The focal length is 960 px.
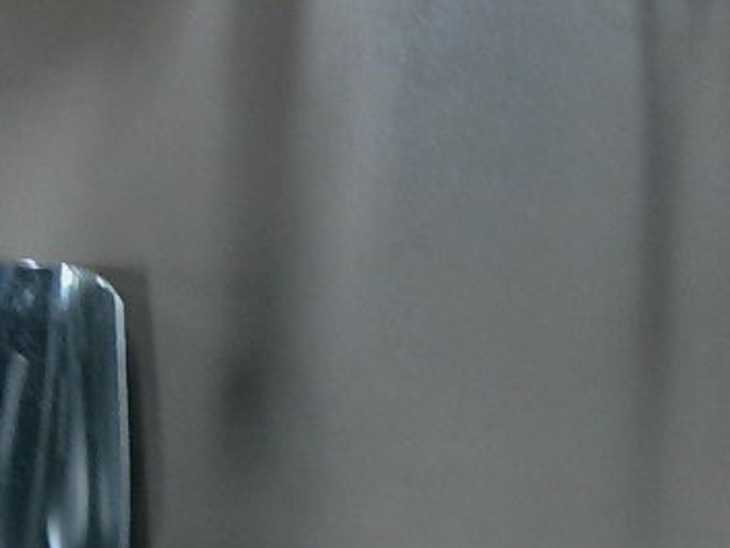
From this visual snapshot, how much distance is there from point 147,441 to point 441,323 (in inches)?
3.96

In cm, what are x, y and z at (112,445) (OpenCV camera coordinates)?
(-7.6, 5.2, 28.6)

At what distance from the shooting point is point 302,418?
0.982 ft

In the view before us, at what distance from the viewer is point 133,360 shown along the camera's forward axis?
30.7 centimetres

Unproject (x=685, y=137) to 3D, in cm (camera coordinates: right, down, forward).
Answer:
(10.3, -4.4, 31.2)

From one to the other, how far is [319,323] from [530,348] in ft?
0.221

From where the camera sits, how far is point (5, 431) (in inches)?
10.91

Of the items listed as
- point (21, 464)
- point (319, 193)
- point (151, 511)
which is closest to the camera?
point (21, 464)

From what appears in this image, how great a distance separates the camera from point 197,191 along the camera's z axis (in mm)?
318

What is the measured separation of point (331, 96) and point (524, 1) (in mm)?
71

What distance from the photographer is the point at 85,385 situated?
0.289m

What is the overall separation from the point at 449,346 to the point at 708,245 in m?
0.088

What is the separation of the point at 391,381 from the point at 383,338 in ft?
0.047

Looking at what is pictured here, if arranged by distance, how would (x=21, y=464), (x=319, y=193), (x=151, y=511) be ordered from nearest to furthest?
(x=21, y=464) → (x=151, y=511) → (x=319, y=193)

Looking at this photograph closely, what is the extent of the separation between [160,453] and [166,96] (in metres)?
0.119

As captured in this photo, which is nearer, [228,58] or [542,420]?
[542,420]

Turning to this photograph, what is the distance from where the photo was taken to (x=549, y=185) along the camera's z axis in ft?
1.022

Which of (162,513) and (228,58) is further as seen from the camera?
(228,58)

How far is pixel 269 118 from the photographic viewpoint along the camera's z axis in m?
0.322

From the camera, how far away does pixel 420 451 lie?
0.296 metres

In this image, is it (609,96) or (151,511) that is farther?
(609,96)

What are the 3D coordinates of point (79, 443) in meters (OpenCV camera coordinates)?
(-0.085, 0.050, 0.281)

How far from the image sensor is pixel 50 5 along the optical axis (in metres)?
0.335
